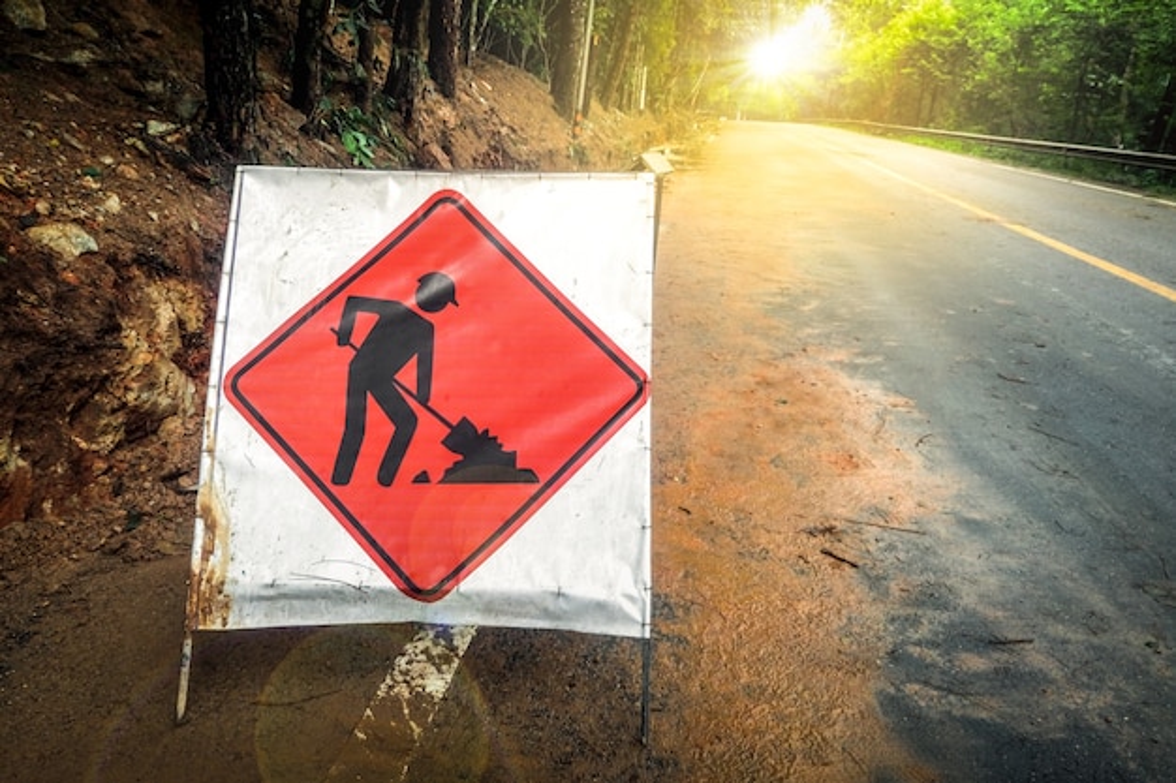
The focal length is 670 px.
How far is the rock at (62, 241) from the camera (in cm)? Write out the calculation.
Endpoints: (27, 232), (98, 249)
Real size ≈ 31.4 cm
Size in the image = √((98 − 27)² + (249 − 232)²) = 73 px
Distance from the camera = focal length × real size ÷ size in the image = 670 × 31.4 ÷ 73 = 288.2 cm
